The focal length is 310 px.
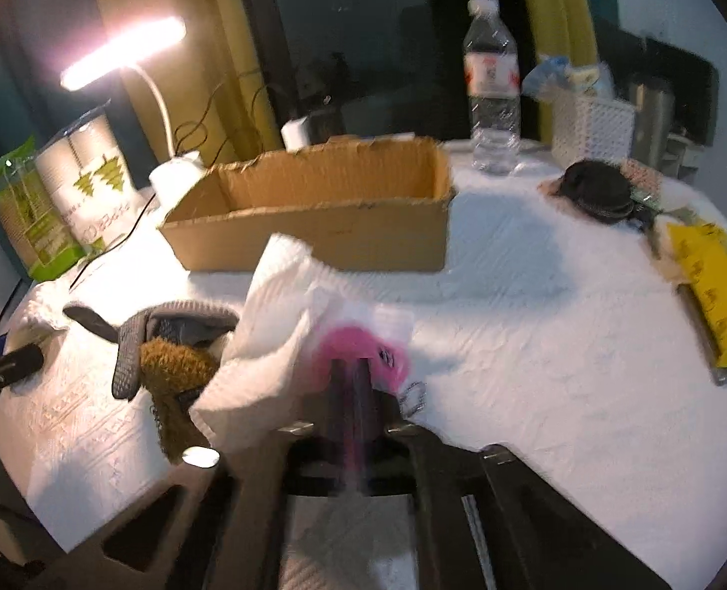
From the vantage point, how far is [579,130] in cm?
27.6

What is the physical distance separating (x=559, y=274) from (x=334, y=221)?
18.2cm

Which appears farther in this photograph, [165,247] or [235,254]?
[165,247]

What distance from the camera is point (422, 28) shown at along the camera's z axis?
0.600 m

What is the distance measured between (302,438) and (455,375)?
0.410ft

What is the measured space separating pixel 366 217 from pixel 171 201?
0.381 m

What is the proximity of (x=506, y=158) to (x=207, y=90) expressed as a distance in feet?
1.837

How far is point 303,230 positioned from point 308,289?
0.080 metres

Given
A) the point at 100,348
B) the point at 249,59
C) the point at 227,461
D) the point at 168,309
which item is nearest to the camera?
the point at 227,461

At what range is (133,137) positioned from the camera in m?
0.475

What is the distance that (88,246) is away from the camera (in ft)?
1.168

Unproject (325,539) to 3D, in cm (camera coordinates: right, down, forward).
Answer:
(-1.6, 12.2, 11.6)

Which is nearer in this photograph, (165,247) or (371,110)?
(165,247)

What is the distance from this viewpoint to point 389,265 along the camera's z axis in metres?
0.238

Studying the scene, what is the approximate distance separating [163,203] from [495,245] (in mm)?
474

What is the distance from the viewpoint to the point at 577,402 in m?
0.142

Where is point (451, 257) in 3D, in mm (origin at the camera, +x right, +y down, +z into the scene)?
(73, -30, 247)

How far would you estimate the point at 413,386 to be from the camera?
0.174 metres

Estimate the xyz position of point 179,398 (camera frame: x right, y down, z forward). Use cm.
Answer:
(-9.7, 5.6, 13.7)

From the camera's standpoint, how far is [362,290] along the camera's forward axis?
9.33 inches

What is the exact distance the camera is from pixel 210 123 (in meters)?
0.501

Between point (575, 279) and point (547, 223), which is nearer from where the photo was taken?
point (575, 279)

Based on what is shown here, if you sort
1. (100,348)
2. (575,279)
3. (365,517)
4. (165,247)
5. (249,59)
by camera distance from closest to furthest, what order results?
(365,517)
(575,279)
(100,348)
(165,247)
(249,59)
